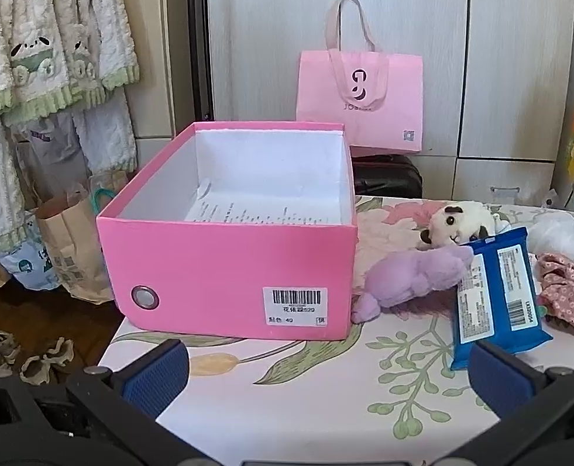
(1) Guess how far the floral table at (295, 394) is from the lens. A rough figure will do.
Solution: Roughly 309 mm.
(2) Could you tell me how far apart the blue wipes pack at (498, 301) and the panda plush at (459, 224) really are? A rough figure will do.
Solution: approx 113 mm
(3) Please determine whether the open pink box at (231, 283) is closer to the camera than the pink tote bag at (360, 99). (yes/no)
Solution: Yes.
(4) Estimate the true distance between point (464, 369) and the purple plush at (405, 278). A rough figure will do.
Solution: Best guess: 93 mm.
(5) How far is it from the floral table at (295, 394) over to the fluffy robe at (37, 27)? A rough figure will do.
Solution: roughly 999 mm
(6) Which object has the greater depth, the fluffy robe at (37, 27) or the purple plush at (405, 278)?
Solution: The farther one is the fluffy robe.
